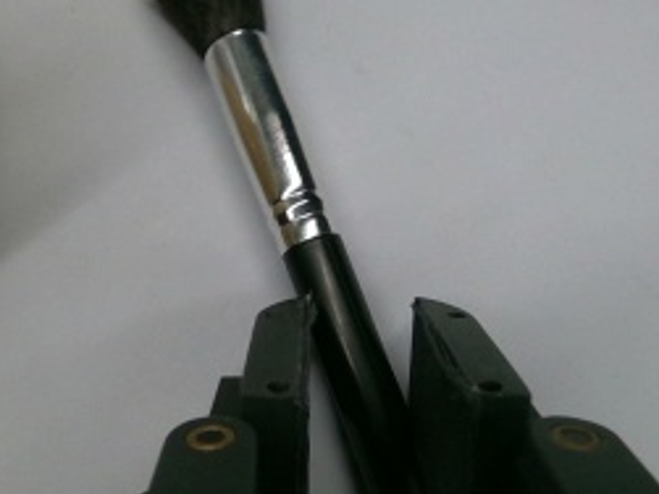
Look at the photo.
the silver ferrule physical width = 0.4 inches
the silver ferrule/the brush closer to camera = the brush
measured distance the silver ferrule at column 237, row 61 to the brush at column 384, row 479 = 3.3 inches
